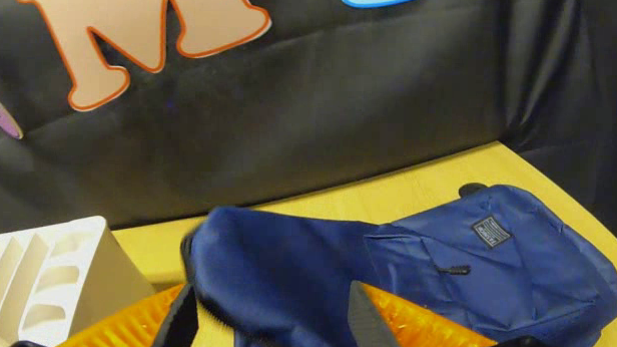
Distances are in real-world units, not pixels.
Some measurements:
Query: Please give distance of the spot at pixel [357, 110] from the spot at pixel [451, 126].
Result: About 191 mm
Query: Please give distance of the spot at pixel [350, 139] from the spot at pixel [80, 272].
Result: About 454 mm
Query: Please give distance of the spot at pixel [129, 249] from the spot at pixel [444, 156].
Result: About 664 mm
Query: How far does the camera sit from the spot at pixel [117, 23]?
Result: About 363 mm
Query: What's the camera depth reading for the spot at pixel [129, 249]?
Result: About 567 mm
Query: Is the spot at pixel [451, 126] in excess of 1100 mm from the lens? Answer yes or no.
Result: No
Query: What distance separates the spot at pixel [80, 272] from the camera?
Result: About 257 mm
